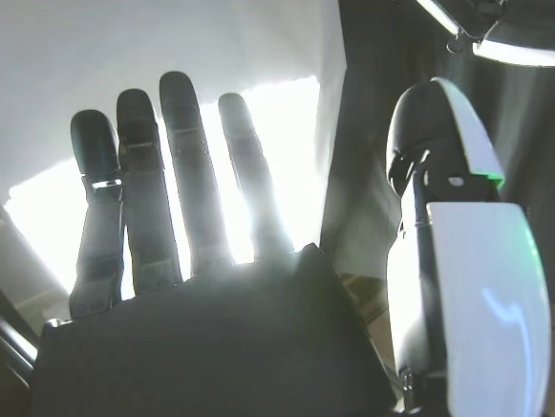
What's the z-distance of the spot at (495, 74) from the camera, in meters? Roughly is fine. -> 0.65 meters
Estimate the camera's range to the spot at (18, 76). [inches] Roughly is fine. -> 11 inches
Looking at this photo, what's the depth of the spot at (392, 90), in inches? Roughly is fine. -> 25 inches
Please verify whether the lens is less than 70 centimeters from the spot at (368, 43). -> yes
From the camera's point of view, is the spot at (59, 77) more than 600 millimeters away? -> no
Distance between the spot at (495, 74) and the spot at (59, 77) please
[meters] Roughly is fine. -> 0.79 meters
